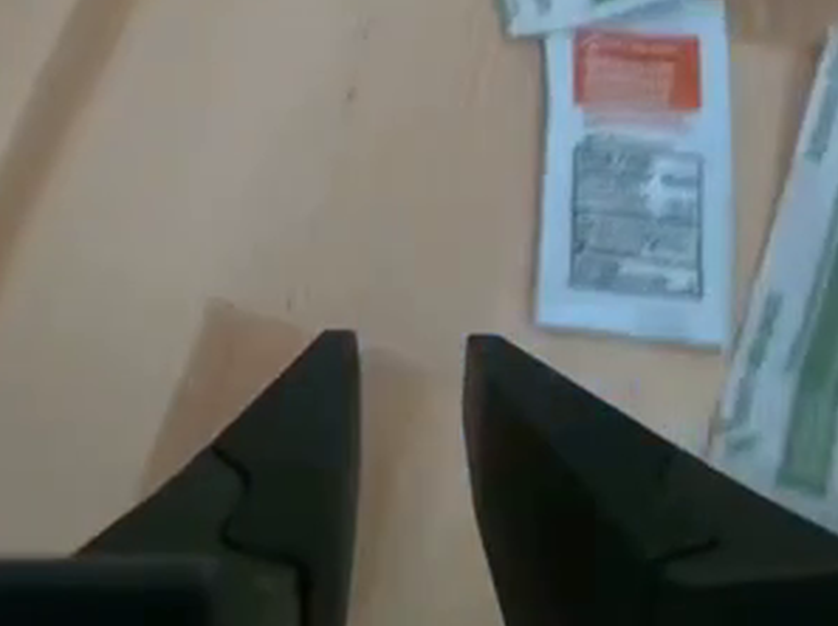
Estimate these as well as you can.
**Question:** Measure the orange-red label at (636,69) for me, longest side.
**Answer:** Approximately 21mm.

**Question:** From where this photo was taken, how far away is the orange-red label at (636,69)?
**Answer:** 161mm from the camera.

